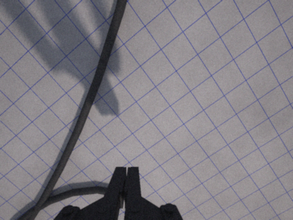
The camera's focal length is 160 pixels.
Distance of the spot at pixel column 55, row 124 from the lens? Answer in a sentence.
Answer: The spot at pixel column 55, row 124 appears at a camera distance of 13.7cm.
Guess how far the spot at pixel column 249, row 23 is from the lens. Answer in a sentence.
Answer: The spot at pixel column 249, row 23 appears at a camera distance of 11.8cm.
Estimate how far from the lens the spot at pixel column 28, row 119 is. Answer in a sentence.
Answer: In camera coordinates, the spot at pixel column 28, row 119 has a depth of 13.5cm.
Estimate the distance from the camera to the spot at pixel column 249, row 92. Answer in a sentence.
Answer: Looking through the camera, the spot at pixel column 249, row 92 is about 13.2cm away.
